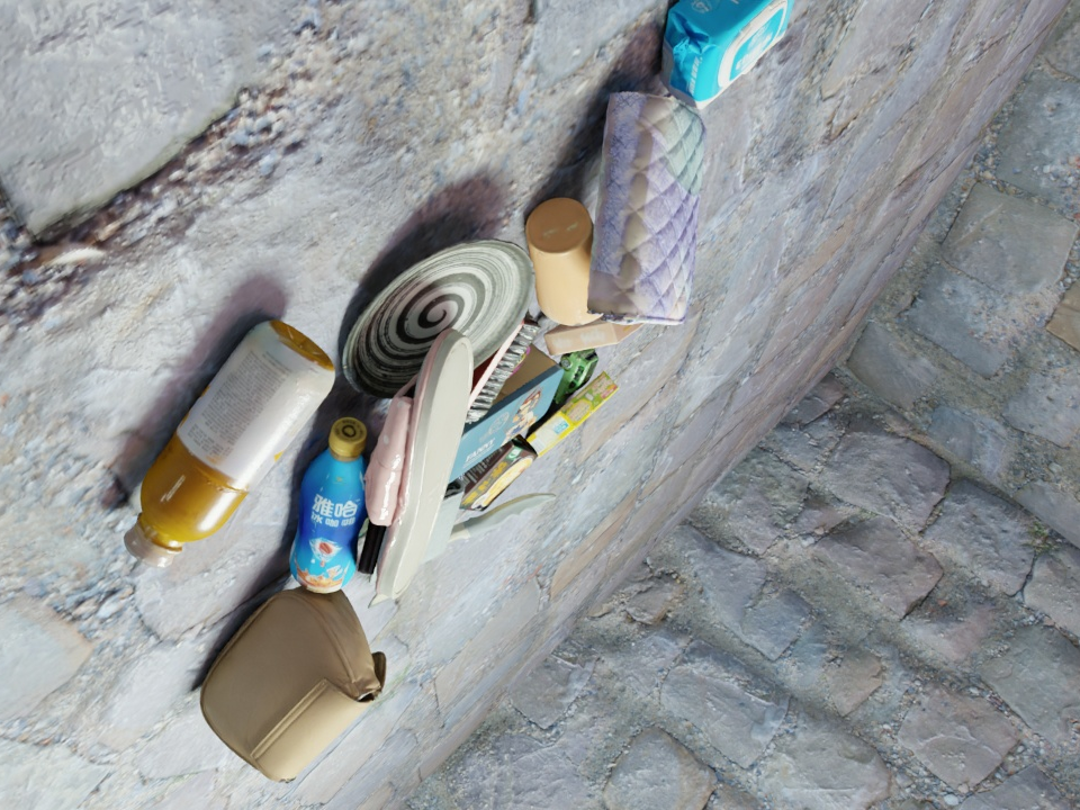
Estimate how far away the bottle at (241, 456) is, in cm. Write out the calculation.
Edge pixels: (308, 337), (139, 559)
True size ≈ 19.2 cm
Size in the image = sqrt((308 - 139)^2 + (559 - 337)^2) = 279 px
Focal length ≈ 1030 px
Depth = focal length * true size / size in the image = 1030 * 19.2 / 279 = 70.9 cm
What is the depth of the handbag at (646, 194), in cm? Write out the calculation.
Edge pixels: (658, 95), (636, 323)
True size ≈ 20.2 cm
Size in the image = sqrt((658 - 636)^2 + (323 - 95)^2) = 229 px
Depth = focal length * true size / size in the image = 1030 * 20.2 / 229 = 90.9 cm
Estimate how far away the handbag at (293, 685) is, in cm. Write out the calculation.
Edge pixels: (222, 741), (354, 609)
True size ≈ 18.8 cm
Size in the image = sqrt((354 - 222)^2 + (741 - 609)^2) = 187 px
Depth = focal length * true size / size in the image = 1030 * 18.8 / 187 = 103.6 cm
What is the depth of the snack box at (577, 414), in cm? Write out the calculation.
Edge pixels: (532, 449), (612, 378)
True size ≈ 13.6 cm
Size in the image = sqrt((612 - 532)^2 + (449 - 378)^2) = 107 px
Depth = focal length * true size / size in the image = 1030 * 13.6 / 107 = 130.9 cm
